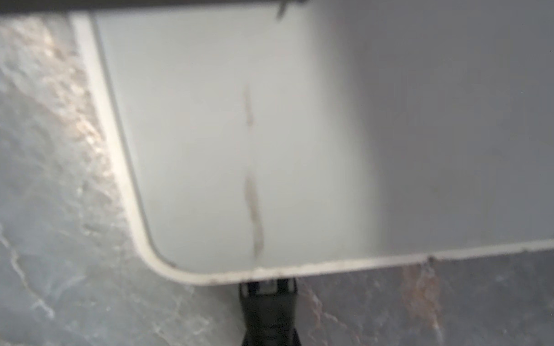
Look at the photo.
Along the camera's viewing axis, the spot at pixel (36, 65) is 6 cm out.
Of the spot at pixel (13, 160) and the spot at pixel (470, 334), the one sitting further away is the spot at pixel (470, 334).
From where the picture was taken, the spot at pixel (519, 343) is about 11 cm away.
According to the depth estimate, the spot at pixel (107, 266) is 8 cm from the camera.
